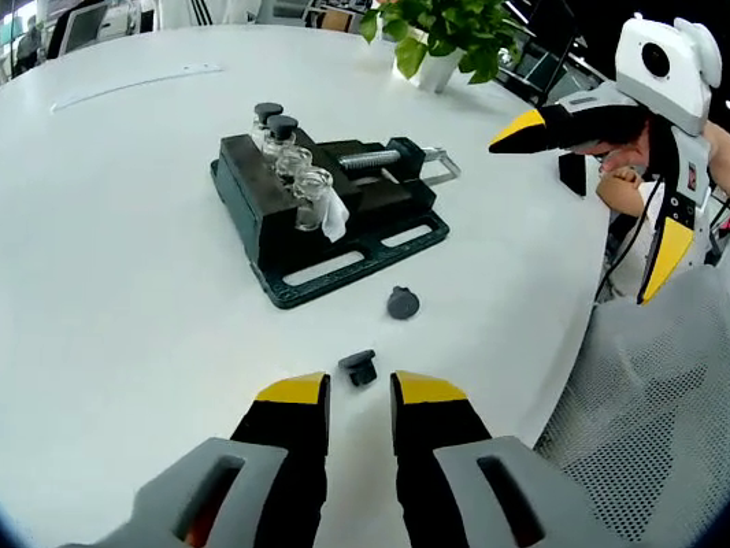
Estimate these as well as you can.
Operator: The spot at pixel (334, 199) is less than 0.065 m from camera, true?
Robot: no
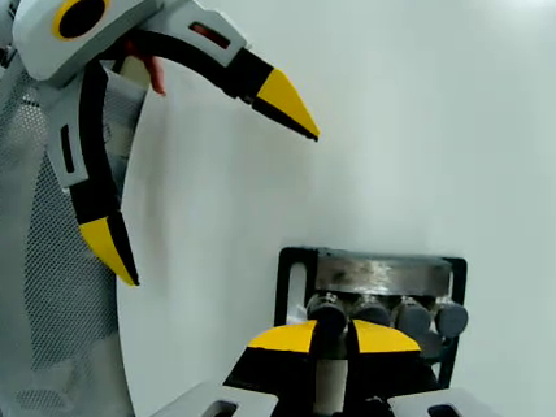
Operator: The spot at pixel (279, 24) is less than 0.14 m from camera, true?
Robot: no
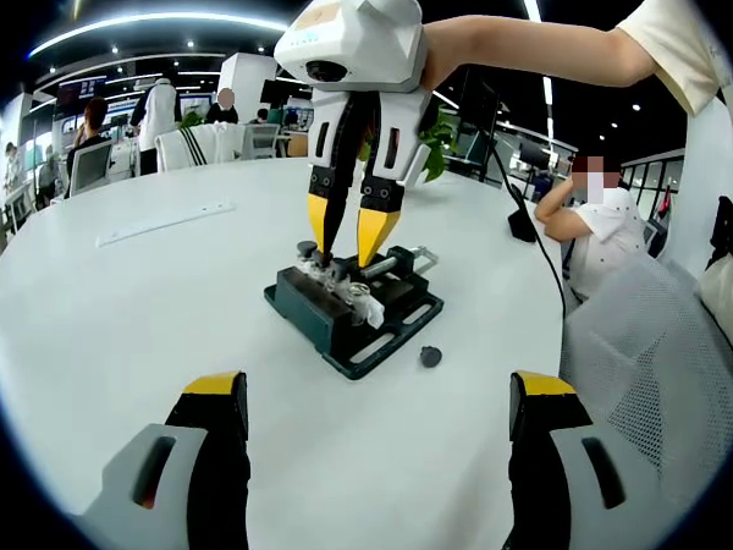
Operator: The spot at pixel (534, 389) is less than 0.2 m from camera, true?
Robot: yes
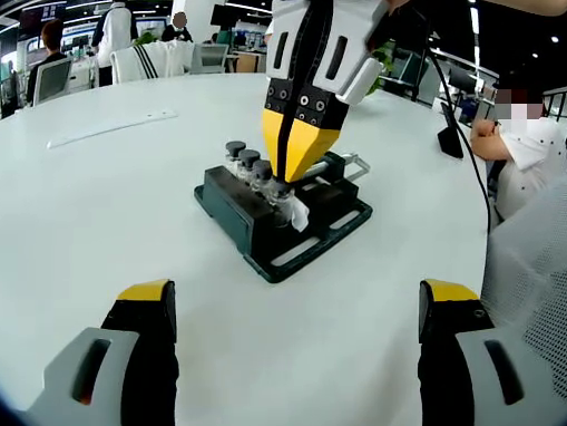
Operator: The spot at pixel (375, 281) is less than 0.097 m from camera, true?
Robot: no
